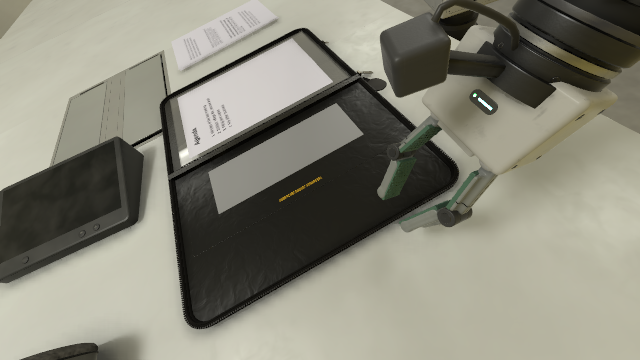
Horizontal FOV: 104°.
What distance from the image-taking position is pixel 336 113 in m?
0.43

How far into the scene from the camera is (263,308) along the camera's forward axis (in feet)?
0.96

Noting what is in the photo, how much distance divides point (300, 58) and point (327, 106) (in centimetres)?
16.8

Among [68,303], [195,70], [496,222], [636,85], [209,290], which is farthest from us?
[636,85]

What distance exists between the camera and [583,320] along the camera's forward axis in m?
0.22

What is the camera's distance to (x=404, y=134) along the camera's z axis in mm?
370

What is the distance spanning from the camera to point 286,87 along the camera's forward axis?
1.619 ft

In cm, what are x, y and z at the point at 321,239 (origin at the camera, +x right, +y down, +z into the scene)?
(0.2, 7.5, 31.6)

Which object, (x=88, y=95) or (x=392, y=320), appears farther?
(x=88, y=95)

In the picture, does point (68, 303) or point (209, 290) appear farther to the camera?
point (68, 303)

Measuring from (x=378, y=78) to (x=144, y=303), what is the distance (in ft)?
1.63

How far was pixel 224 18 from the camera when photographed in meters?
0.78

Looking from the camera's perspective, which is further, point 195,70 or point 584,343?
point 195,70

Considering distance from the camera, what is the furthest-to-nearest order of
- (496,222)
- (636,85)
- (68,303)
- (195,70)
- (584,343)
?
(636,85), (195,70), (68,303), (496,222), (584,343)

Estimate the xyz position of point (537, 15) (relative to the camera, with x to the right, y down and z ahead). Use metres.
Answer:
(0.104, -0.078, 0.120)

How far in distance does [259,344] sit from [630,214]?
406 mm

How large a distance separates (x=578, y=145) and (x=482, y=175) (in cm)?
23.4

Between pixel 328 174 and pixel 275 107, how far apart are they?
190mm

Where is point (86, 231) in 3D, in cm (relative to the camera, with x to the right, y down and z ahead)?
(-37.3, 8.2, 40.2)

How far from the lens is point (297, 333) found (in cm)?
27.1

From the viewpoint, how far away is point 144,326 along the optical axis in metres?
0.32

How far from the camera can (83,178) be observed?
43.9cm

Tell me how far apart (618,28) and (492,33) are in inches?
2.06
